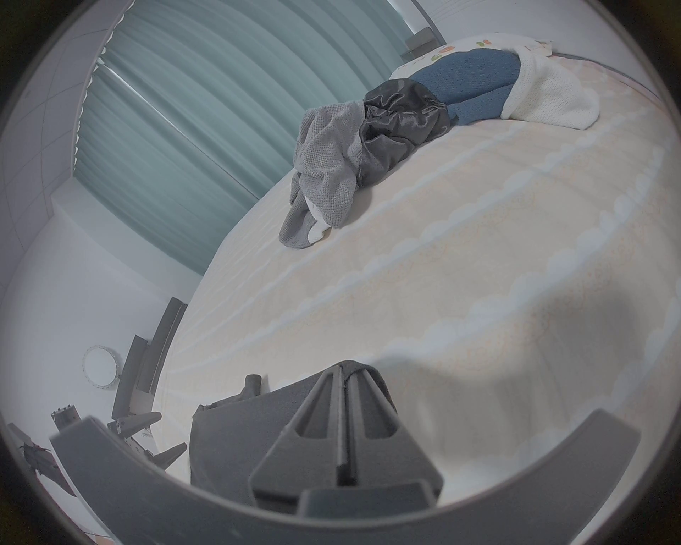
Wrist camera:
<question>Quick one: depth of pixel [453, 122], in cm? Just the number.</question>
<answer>19.2</answer>
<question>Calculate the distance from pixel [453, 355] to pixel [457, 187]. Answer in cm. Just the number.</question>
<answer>14.4</answer>
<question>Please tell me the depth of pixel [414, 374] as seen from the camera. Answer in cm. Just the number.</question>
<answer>9.3</answer>
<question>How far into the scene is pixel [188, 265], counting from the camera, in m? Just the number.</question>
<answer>2.063</answer>
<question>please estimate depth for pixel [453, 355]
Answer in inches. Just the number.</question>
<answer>3.4</answer>
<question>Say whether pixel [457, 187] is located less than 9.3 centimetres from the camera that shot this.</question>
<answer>no</answer>
